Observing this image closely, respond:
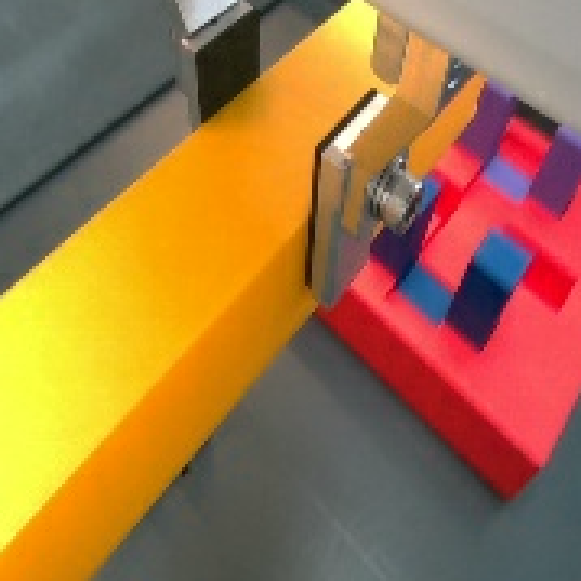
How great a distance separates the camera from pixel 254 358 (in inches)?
5.88

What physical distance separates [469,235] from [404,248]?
8.8cm

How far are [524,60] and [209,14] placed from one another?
0.108 meters

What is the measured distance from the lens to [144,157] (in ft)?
1.685

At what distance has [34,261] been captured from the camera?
444 mm

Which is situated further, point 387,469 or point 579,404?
point 579,404

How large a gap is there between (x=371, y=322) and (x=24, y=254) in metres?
0.313

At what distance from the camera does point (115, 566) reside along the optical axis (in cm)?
33.4

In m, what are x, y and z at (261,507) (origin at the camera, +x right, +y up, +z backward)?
(-0.022, -0.119, -0.363)

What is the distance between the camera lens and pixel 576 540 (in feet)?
1.225

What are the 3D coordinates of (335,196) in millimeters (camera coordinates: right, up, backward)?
(11, 17, -126)

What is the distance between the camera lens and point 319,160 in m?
0.129

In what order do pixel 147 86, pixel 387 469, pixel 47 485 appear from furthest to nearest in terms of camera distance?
pixel 147 86, pixel 387 469, pixel 47 485

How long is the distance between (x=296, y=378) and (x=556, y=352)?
0.191m

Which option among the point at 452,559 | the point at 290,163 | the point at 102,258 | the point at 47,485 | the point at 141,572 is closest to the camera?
the point at 47,485

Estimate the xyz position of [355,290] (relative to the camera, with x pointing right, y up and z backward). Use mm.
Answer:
(49, 0, -391)

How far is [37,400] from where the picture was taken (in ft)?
0.352

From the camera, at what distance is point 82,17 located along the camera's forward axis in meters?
0.508

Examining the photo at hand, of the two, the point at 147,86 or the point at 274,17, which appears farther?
the point at 274,17

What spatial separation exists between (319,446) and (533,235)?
21.9cm

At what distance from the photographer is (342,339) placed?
43.4 cm

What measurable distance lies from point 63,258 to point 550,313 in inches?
14.53
